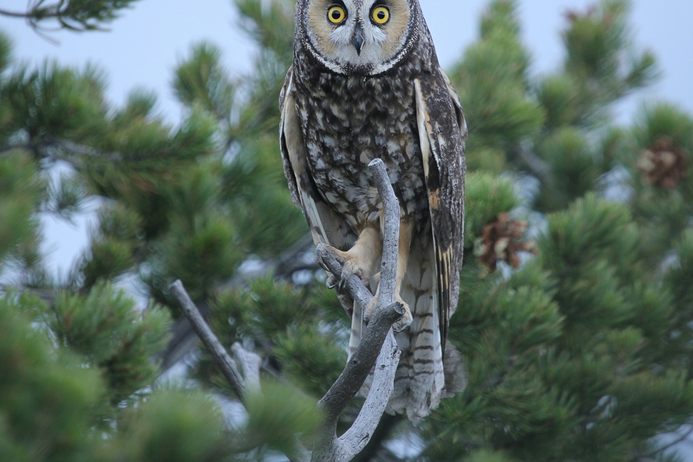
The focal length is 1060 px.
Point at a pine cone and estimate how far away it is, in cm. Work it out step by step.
Location: (504, 242)
Edge pixels: (481, 262), (526, 222)
Size in pixels = sqrt((526 - 481)^2 + (262 - 222)^2) = 60 px
Physical size: about 4.9 cm
Distance from the camera = focal length * physical size / size in pixels = 1060 * 4.9 / 60 = 86.6 cm
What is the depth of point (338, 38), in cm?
77.4
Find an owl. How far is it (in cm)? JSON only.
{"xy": [396, 125], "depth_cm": 80.1}
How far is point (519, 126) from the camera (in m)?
1.040
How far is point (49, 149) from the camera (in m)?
0.934
